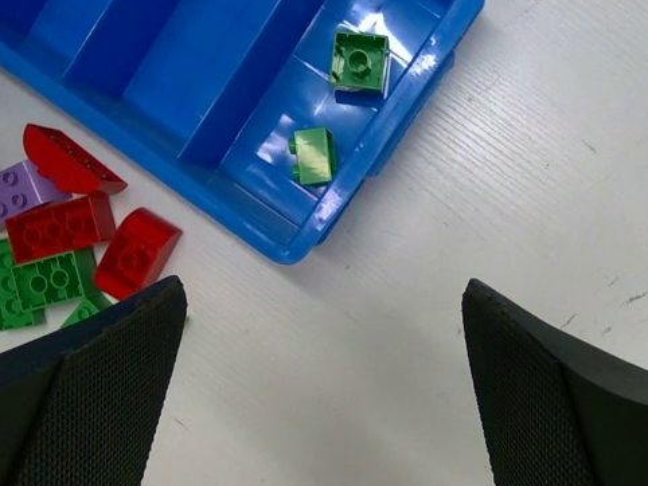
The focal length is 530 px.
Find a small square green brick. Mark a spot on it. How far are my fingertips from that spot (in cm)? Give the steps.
Where the fingertips would meet: pixel (322, 290), depth ≈ 14.9 cm
Small square green brick: pixel (312, 147), depth ≈ 30.5 cm
Forward = object depth - fingertip depth = 30.5 - 14.9 = 15.6 cm
Right of the fingertips ≈ -1.2 cm
Down from the fingertips ≈ -6.6 cm
Total distance = √(forward² + right² + down²) = √(15.6² + (-1.2)² + (-6.6)²) = 17.0 cm
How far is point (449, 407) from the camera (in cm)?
33.7
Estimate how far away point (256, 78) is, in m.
0.31
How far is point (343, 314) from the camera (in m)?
0.34
